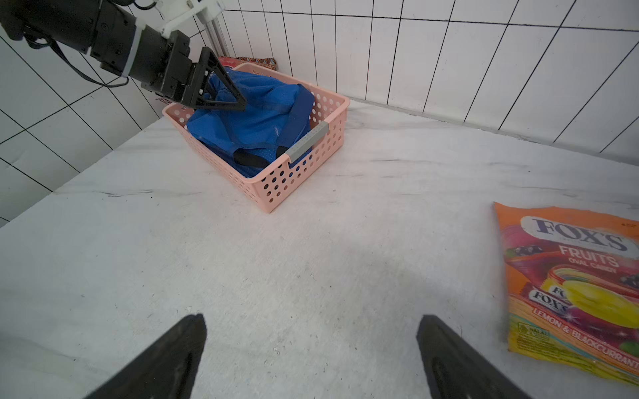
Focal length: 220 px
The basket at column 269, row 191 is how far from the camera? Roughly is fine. 312 millimeters
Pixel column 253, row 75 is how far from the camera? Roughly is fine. 410 millimeters
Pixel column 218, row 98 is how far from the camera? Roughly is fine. 310 millimeters
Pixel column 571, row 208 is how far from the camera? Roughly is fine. 272 millimeters
